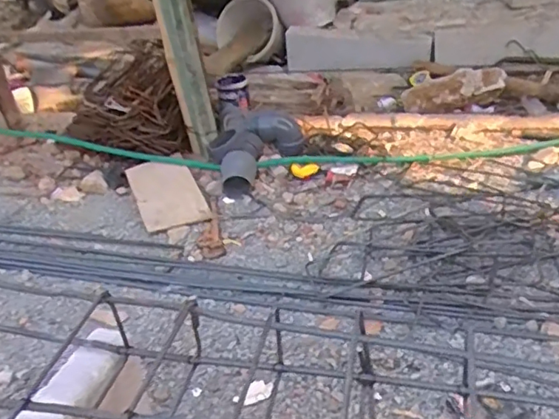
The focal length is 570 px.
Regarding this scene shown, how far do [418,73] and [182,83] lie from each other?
1.010 m

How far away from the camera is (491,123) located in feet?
5.606

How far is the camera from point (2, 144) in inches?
81.41

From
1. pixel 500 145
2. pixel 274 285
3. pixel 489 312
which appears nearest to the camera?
pixel 489 312

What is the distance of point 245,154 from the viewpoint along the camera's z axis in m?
1.619

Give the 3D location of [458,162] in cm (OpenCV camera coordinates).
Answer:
(49.2, -13.0, 155.7)

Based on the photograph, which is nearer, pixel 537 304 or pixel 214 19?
pixel 537 304

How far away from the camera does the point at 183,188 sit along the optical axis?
156.2cm

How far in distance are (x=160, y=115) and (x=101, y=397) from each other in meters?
1.017

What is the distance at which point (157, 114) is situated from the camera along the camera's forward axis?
5.373 feet

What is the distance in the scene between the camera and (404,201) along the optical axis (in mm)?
1432

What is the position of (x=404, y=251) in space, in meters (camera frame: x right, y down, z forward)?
(0.277, 0.093, 1.250)

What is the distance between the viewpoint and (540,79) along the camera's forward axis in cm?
205.3

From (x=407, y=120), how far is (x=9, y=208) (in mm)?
1233

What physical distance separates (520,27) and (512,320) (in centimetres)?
158.2

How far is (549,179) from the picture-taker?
4.679 ft

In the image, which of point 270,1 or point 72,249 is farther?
point 270,1

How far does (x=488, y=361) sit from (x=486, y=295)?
15.9cm

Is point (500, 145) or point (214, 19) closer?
point (500, 145)

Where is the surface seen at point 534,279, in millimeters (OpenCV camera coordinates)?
(506, 139, 1117)

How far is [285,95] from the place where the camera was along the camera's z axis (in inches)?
85.26

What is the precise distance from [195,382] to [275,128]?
0.889 meters

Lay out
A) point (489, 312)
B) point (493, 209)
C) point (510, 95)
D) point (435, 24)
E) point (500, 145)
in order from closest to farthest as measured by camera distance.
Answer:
point (489, 312), point (493, 209), point (500, 145), point (510, 95), point (435, 24)
